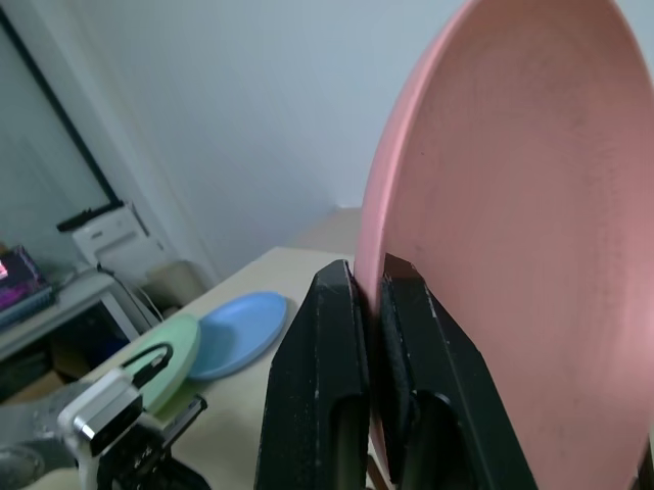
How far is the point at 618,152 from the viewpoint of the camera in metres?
0.17

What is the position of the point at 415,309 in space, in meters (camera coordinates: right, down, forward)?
(0.016, 0.011, 0.070)

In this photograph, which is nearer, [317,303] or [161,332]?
[317,303]

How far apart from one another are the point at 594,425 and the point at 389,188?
149mm

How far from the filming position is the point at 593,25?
0.448 ft

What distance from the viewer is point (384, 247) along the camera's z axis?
0.08m

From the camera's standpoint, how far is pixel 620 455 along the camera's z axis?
15.0 cm

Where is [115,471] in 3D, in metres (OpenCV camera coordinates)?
(-0.147, 0.161, 0.282)

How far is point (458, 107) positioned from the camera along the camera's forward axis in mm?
115

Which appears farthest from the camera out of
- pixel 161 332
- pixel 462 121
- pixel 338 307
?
pixel 161 332

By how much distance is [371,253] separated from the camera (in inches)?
3.04

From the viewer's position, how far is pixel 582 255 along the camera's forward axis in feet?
0.57

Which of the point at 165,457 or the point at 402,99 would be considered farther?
the point at 165,457

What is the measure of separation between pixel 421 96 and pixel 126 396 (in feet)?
0.99

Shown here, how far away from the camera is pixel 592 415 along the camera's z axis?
159 mm

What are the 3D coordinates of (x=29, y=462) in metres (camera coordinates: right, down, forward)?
(-0.223, 0.166, 0.302)

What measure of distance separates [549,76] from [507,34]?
35 millimetres

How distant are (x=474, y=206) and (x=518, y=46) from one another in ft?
0.17

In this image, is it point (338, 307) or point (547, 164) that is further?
point (547, 164)

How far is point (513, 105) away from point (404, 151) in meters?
0.08

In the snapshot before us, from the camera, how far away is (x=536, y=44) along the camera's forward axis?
129 millimetres

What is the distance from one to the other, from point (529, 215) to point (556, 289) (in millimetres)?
37

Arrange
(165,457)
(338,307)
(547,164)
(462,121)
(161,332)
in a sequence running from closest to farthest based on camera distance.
(338,307) < (462,121) < (547,164) < (165,457) < (161,332)
